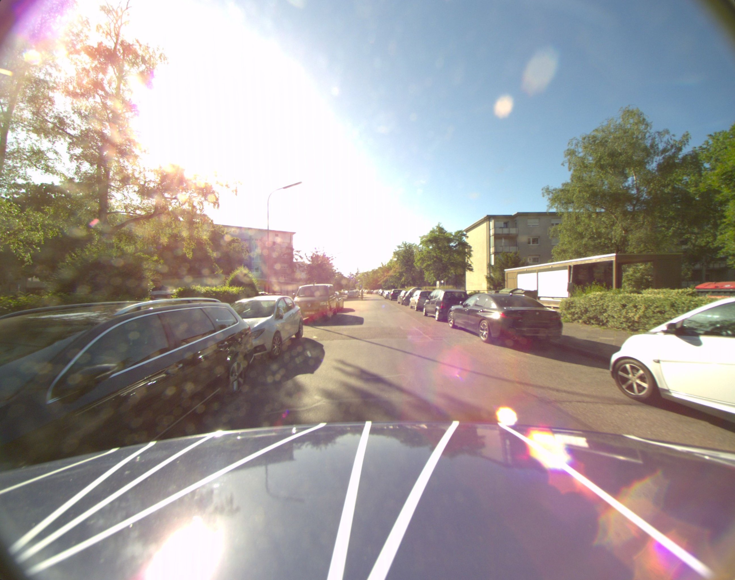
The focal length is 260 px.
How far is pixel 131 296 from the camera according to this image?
8.35 metres

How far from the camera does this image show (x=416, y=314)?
656 inches

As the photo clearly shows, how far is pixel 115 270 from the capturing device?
26.5ft

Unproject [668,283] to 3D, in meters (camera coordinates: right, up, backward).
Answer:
(15.96, 0.50, -13.74)

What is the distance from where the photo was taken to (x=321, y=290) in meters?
14.7

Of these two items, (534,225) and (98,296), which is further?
(534,225)

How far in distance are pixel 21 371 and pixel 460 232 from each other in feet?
134

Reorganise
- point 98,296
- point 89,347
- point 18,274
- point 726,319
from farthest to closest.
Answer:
1. point 18,274
2. point 98,296
3. point 726,319
4. point 89,347

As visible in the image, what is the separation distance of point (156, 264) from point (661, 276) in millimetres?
34934

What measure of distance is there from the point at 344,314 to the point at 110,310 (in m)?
11.7

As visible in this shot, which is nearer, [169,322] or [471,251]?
[169,322]

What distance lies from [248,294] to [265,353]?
34.1 feet

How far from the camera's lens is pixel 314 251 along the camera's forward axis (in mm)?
52448

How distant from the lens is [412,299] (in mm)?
19755

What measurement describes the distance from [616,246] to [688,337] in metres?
27.1

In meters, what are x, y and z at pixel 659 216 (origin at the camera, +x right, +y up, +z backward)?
(20.92, 5.53, -18.59)

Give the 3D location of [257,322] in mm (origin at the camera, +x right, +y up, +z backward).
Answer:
(-2649, -713, -6160)

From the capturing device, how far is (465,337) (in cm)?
907

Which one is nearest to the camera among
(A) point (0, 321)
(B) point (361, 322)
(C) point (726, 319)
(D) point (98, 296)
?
(C) point (726, 319)

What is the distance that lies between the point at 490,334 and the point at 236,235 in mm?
63632

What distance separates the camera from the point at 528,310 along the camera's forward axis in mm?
6800

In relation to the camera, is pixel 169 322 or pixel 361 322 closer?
pixel 169 322

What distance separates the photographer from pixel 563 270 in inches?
692
